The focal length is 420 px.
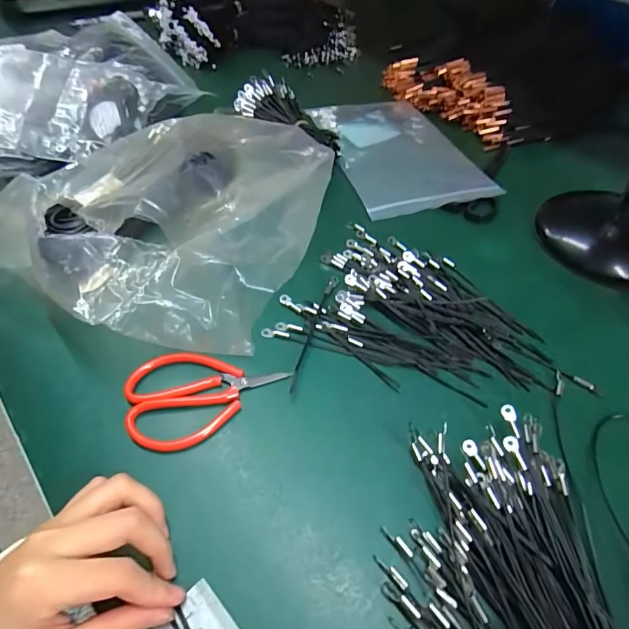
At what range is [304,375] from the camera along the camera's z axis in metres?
0.32

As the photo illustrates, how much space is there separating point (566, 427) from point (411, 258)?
0.19 m

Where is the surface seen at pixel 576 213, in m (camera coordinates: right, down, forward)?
(0.277, -0.106, 0.443)

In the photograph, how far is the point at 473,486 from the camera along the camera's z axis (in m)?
0.26

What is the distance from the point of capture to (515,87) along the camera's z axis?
534 millimetres

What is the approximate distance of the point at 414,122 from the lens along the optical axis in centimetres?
55.5

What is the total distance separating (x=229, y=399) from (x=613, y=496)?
0.870 feet

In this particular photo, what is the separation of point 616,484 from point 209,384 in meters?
0.29

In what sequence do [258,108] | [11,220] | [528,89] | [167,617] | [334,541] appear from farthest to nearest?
[528,89], [258,108], [11,220], [334,541], [167,617]

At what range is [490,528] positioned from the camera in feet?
0.82

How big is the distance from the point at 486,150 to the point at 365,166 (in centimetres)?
16.5

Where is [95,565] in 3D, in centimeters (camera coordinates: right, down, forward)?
(-10.7, 12.3, 20.5)

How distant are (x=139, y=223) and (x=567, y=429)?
0.34m

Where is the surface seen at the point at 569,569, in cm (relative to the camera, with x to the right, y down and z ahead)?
(14.0, 14.0, 23.0)

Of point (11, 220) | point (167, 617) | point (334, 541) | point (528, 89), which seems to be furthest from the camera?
point (528, 89)

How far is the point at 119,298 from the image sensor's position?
28.9 centimetres

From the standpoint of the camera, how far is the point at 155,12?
2.272 feet

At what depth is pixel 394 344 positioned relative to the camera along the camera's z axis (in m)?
0.34

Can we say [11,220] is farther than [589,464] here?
Yes

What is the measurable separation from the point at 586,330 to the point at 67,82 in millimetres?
614

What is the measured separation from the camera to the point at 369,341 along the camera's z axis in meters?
0.34

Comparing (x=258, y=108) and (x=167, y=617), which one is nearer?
(x=167, y=617)

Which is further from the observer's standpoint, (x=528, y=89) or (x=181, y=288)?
(x=528, y=89)
